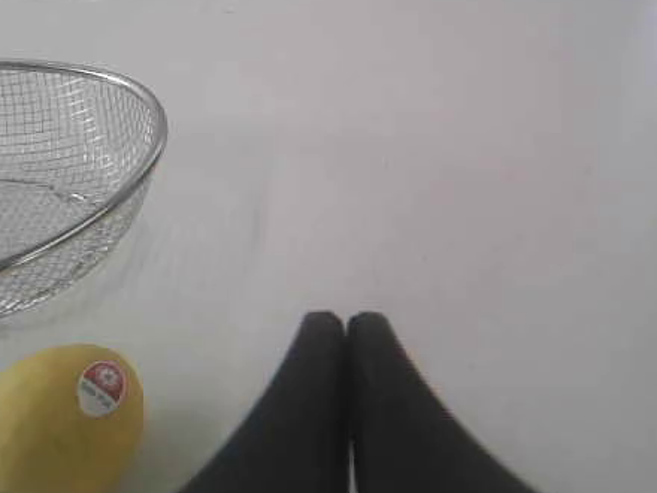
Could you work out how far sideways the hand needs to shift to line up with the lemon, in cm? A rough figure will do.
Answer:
Estimate: 9 centimeters to the left.
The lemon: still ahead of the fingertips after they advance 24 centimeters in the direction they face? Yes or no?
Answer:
no
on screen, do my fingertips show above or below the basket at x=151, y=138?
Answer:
The fingertips appear below the basket at x=151, y=138 in the image.
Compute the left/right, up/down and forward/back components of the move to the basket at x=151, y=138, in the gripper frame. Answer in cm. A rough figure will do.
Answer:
In the gripper's own frame, the offset from the fingertips to the basket at x=151, y=138 is 9 centimeters to the left, 4 centimeters down and 25 centimeters forward.
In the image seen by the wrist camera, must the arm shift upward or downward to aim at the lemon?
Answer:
The answer is down.
